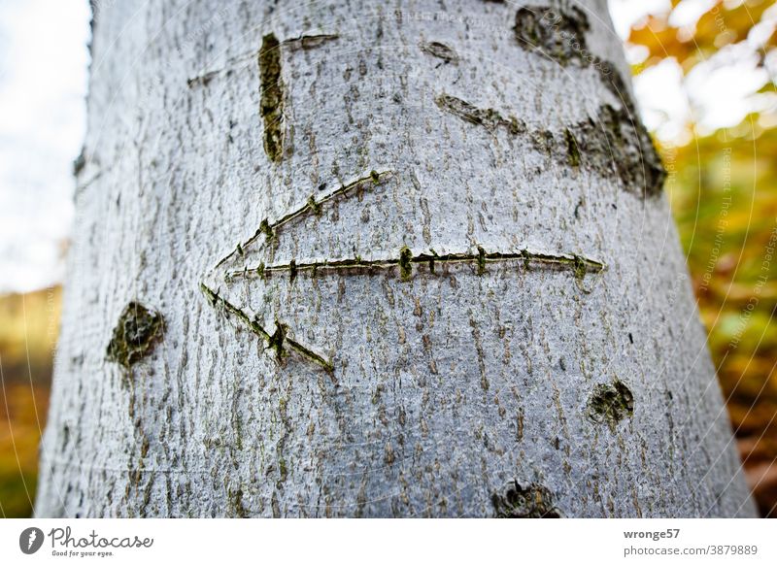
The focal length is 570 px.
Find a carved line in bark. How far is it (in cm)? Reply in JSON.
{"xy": [430, 261], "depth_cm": 23.6}
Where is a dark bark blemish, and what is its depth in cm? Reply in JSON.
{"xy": [271, 96], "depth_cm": 26.8}
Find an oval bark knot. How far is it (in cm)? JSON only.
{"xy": [524, 502], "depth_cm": 22.5}
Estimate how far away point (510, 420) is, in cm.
23.0
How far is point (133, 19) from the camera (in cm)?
34.0
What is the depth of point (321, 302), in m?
0.236
